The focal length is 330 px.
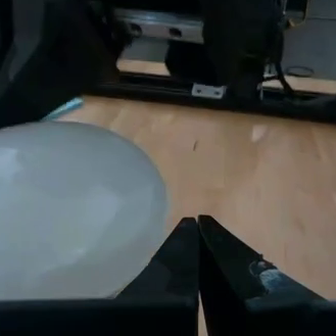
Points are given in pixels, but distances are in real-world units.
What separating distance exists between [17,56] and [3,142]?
0.049m

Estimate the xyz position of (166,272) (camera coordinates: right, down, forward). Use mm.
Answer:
(0, 21, 68)

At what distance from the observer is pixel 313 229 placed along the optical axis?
334 millimetres

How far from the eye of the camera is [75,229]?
100mm

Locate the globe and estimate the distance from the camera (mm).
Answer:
(37, 218), 100 mm

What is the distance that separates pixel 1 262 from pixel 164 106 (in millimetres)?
450

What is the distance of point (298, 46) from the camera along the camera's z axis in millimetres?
2976

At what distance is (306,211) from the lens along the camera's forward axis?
1.160ft

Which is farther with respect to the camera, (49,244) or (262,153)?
(262,153)

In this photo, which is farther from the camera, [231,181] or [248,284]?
[231,181]

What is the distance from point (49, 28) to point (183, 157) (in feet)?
0.950

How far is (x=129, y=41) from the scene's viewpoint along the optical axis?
0.170 meters

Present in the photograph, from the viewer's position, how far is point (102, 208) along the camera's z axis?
0.105 metres

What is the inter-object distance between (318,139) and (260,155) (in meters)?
0.104

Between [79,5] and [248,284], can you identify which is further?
[79,5]

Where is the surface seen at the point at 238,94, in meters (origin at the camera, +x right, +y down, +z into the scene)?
(0.109, -0.113, 0.513)

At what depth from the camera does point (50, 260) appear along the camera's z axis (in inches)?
3.73

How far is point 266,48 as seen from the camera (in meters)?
0.474
